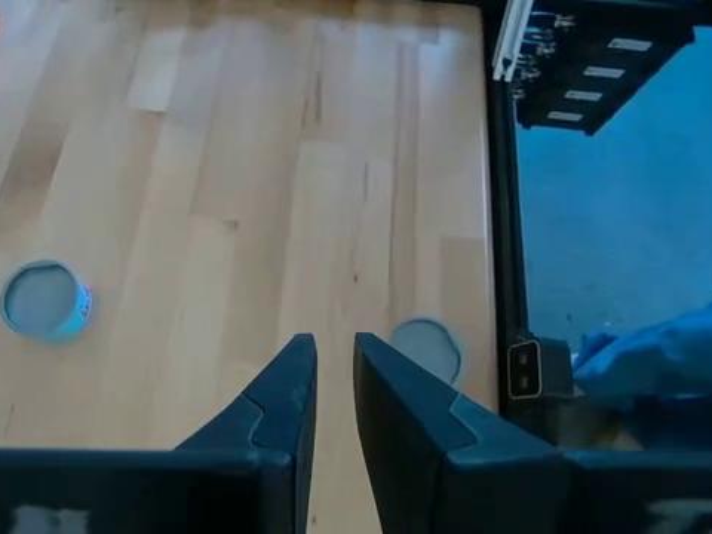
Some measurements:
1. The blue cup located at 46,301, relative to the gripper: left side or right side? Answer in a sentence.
With the gripper as reference, the blue cup located at 46,301 sits to the left.
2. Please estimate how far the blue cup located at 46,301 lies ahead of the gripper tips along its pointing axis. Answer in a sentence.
In the pointing direction, the distance still to close between the jaws and the blue cup located at 46,301 is 10.6 inches.
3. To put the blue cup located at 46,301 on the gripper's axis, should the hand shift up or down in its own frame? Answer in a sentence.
In the gripper's own frame, pointing straight at the blue cup located at 46,301 requires the gripper to move down.
